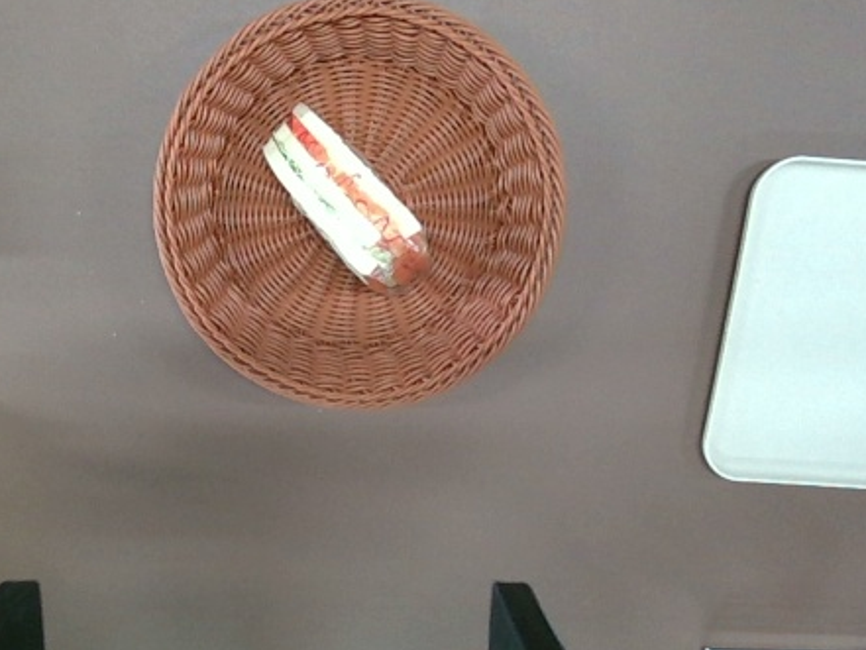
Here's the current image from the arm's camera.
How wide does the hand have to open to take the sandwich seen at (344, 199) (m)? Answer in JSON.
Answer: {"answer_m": 0.052}
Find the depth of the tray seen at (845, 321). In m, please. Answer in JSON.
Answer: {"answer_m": 0.609}
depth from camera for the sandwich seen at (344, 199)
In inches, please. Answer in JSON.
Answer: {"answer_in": 19.5}
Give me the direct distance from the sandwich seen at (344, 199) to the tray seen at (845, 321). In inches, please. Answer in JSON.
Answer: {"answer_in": 16.8}
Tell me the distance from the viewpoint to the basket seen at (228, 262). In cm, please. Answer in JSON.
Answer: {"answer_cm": 59.0}
